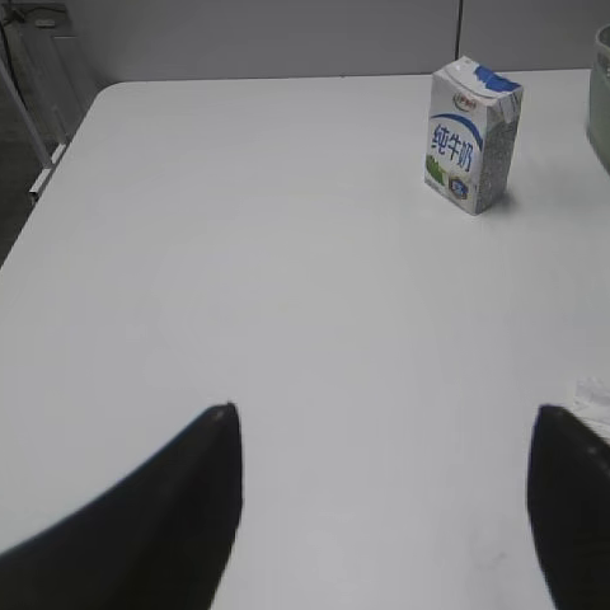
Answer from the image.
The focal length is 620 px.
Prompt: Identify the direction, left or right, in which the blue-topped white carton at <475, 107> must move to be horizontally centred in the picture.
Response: Left.

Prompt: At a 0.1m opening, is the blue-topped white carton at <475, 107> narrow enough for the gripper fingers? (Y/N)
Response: Y.

